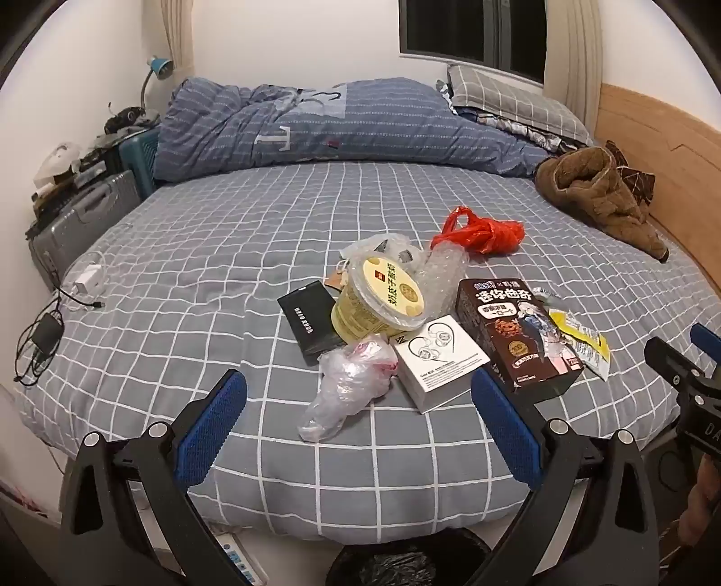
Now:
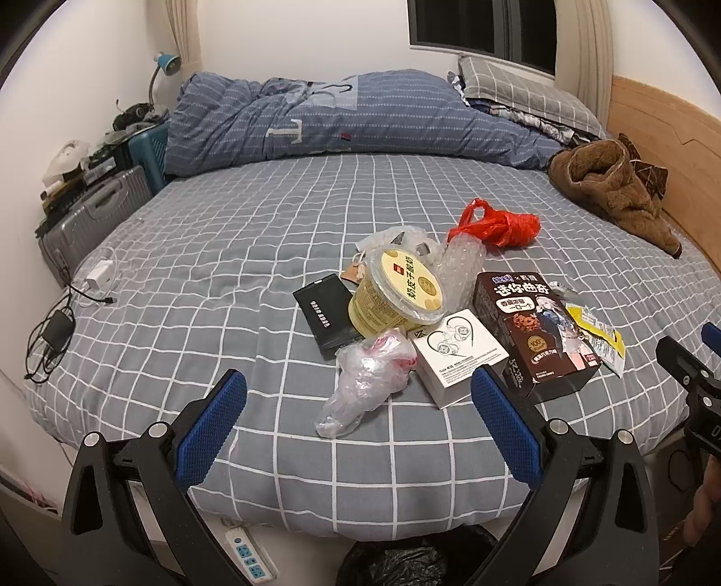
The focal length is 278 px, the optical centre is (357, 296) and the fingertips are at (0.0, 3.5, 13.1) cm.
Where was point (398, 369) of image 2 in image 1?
[378, 374]
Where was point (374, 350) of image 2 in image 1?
[355, 355]
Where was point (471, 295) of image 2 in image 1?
[453, 301]
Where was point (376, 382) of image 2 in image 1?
[357, 387]
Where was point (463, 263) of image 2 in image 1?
[446, 270]
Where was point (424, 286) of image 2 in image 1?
[406, 292]
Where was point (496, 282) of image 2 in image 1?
[478, 288]
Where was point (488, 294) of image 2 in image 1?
[470, 300]
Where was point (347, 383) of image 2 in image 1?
[329, 388]
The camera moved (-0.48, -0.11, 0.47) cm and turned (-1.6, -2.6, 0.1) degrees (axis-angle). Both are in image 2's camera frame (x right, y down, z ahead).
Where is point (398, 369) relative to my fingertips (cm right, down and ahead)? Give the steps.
Match in image 1: (378, 374)
Lens distortion: small
Corrected for the turn = (378, 374) rotated by (1.6, 2.6, -0.1) degrees = (391, 366)
Shift in x = 391 − 398 = -7 px, too small to triangulate
Depth by eye ≈ 21.6 cm
Right of the camera ≈ 3.2 cm
Down from the camera ≈ 5.9 cm
Offset = (right, down, depth) − fingertips = (3.2, 5.9, 21.6) − (0.0, 3.5, 13.1) = (3.2, 2.4, 8.5) cm
Would closing now pinch that exact spot? no
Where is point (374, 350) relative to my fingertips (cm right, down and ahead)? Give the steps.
Match in image 1: (355, 355)
Lens distortion: small
Corrected for the turn = (355, 355) rotated by (1.6, 2.6, -0.1) degrees = (368, 347)
Shift in x = 368 − 374 = -6 px, too small to triangulate
Depth by eye ≈ 21.8 cm
Right of the camera = (x − centre x) × depth / focal length = (374 − 357) × 21.8 / 278 = 1.3 cm
Down from the camera = (y − centre y) × depth / focal length = (350 − 296) × 21.8 / 278 = 4.2 cm
Offset = (right, down, depth) − fingertips = (1.3, 4.2, 21.8) − (0.0, 3.5, 13.1) = (1.3, 0.7, 8.7) cm
Would closing now pinch that exact spot? no
